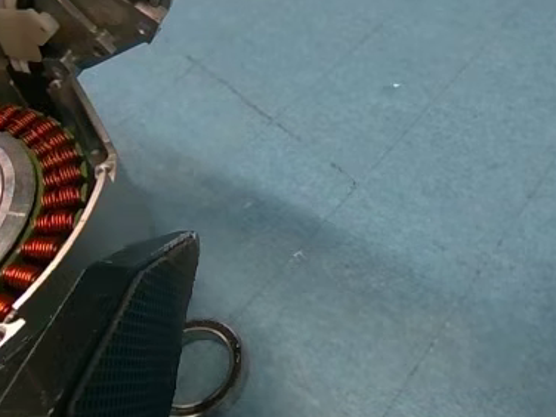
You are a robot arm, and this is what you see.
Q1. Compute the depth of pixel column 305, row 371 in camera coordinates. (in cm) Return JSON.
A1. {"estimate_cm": 11.5}

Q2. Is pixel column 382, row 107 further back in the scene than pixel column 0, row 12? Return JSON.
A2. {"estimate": true}

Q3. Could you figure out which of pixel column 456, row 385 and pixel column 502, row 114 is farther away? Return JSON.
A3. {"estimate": "pixel column 502, row 114"}

